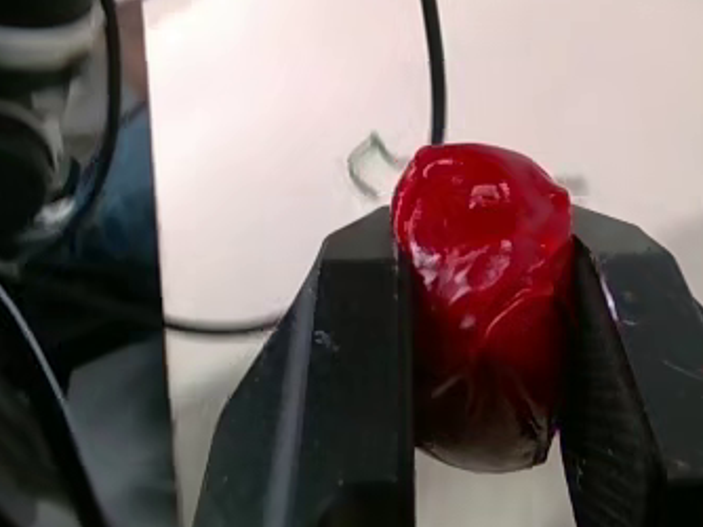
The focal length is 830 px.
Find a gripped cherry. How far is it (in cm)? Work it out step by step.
Location: (483, 287)
Endpoints: (483, 144), (483, 471)
Apparent span = 471 − 144 = 327 px
Physical span ≈ 3.2 cm
Distance from the camera = focal length × physical span ÷ apparent span = 830 × 3.2 ÷ 327 = 8.1 cm
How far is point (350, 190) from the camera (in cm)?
40.6
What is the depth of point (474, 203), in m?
0.081
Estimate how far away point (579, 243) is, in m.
0.079
